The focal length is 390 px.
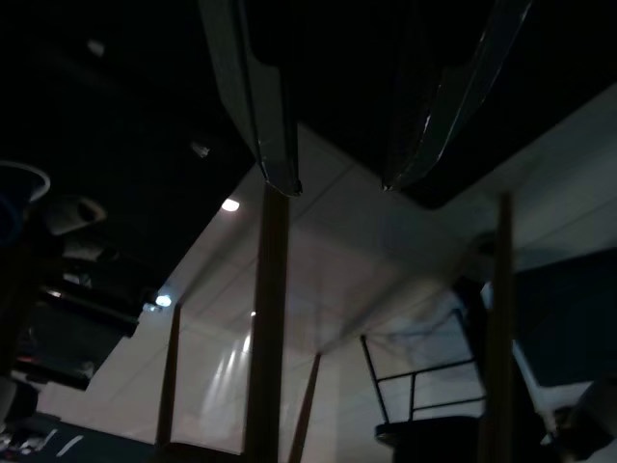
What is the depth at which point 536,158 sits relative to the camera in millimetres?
918

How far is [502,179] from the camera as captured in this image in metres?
0.974
